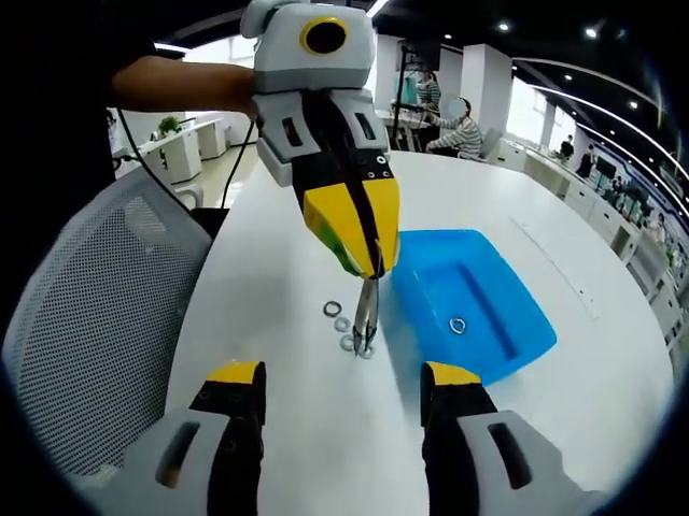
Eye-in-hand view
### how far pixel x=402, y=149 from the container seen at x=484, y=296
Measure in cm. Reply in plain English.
The 3D distance between pixel x=402, y=149 and the container seen at x=484, y=296 comes to 235.4 centimeters.

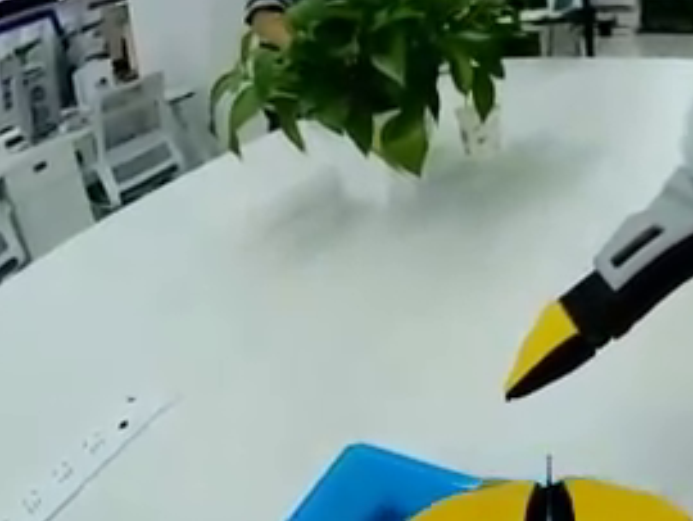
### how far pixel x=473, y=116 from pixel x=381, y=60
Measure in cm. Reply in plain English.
The 3D distance between pixel x=473, y=116 and pixel x=381, y=60 comes to 26.8 centimeters.

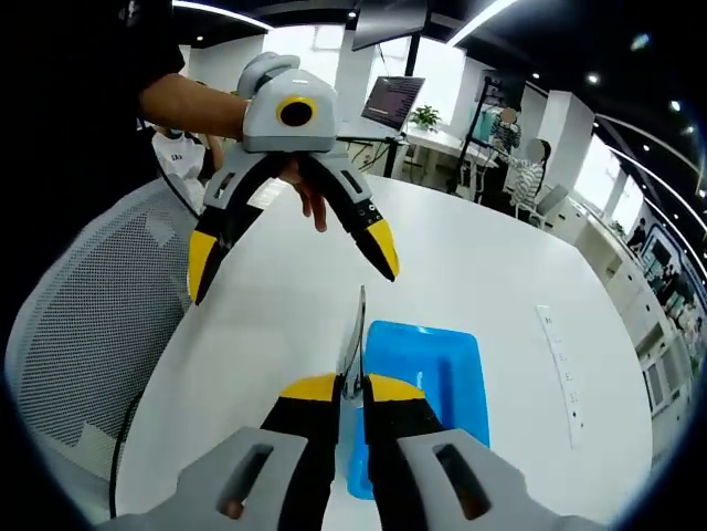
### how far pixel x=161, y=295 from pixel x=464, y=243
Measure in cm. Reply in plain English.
The 3D distance between pixel x=161, y=295 and pixel x=464, y=243 comes to 56.2 centimeters.

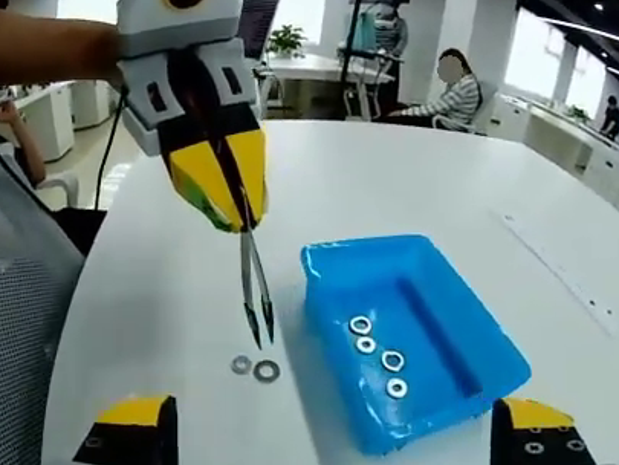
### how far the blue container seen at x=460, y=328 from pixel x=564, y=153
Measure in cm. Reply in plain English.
The 3D distance between the blue container seen at x=460, y=328 and pixel x=564, y=153 comes to 333.1 centimeters.

